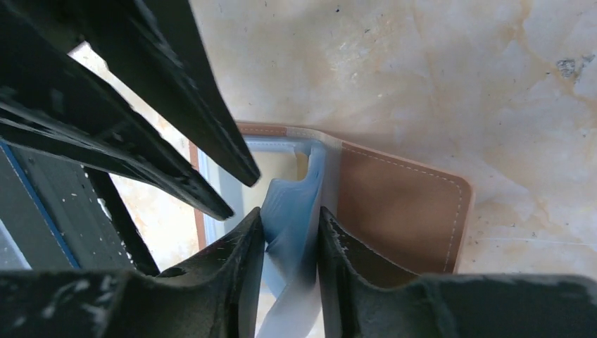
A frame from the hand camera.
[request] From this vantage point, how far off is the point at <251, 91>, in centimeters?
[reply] about 16.5 centimeters
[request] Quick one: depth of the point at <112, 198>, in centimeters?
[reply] about 22.3 centimeters
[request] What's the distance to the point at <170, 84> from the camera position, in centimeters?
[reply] about 8.3 centimeters
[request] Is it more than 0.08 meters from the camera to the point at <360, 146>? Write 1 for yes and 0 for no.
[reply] 1
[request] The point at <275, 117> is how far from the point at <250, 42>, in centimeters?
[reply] about 4.1 centimeters
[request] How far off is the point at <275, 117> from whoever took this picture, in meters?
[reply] about 0.165 meters
